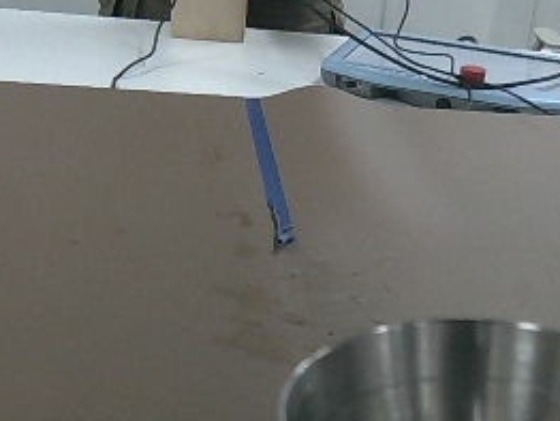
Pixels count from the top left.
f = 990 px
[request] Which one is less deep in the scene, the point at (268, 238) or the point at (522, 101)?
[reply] the point at (268, 238)
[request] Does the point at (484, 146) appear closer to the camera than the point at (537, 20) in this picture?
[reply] yes
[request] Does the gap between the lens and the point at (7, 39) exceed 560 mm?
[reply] yes
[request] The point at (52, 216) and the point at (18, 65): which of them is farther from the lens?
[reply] the point at (18, 65)
